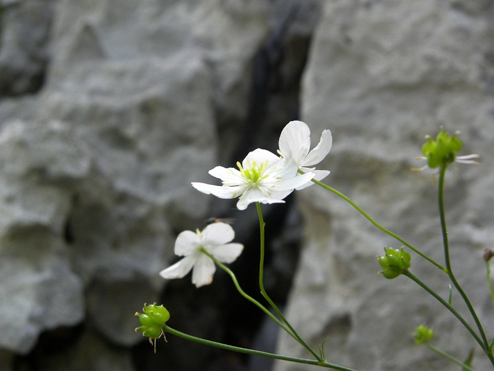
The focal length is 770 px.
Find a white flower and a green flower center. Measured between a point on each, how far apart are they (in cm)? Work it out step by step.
White flower: pixel (256, 179), depth ≈ 14.8 cm
Green flower center: pixel (253, 172), depth ≈ 14.8 cm
Difference in the image plane ≈ 0.2 cm
Depth difference = 14.8 - 14.8 = 0.0 cm
Total distance = sqrt(difference in the image plane^2 + depth difference^2) = sqrt(0.2^2 + 0.0^2) = 0.2 cm
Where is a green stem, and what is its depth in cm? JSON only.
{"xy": [265, 294], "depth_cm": 13.4}
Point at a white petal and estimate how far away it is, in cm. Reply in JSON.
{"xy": [218, 190], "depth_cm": 14.6}
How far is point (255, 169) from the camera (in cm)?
14.9
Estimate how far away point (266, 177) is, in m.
0.147
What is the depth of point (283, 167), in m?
0.146
